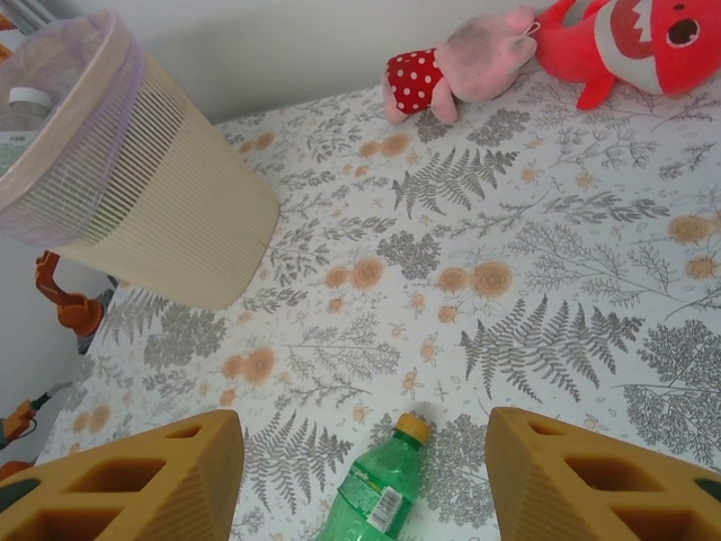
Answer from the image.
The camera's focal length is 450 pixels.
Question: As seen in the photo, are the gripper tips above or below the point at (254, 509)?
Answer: The gripper tips appear above the point at (254, 509) in the photo.

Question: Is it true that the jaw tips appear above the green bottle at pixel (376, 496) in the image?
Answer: Yes.

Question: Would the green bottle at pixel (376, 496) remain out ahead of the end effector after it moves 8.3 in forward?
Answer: No.

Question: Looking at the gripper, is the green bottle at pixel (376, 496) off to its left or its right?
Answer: Right for the green bottle at pixel (376, 496).

